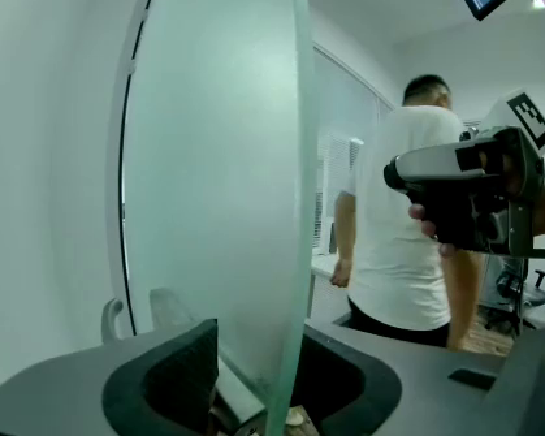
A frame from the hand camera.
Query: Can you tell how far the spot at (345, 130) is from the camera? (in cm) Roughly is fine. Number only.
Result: 150
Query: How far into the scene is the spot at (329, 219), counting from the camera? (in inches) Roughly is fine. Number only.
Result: 58
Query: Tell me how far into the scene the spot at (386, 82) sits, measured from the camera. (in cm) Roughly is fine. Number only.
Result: 194
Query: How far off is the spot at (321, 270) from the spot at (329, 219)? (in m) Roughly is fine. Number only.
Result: 0.45
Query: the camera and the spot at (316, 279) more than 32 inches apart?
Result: yes
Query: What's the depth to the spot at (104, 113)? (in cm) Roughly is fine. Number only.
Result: 55
